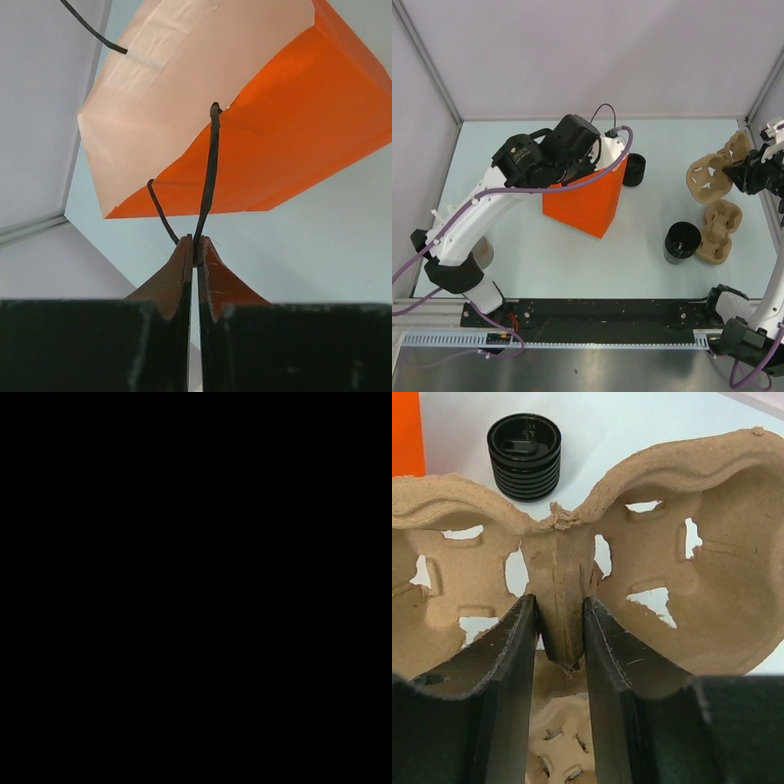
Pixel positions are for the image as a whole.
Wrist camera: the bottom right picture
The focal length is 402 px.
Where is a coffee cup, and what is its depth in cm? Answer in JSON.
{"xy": [523, 457], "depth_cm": 49.3}
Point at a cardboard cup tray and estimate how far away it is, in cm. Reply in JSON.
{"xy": [723, 545], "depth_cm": 17.8}
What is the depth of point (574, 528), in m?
0.14
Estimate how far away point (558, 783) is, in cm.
39.3
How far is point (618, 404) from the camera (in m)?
0.61
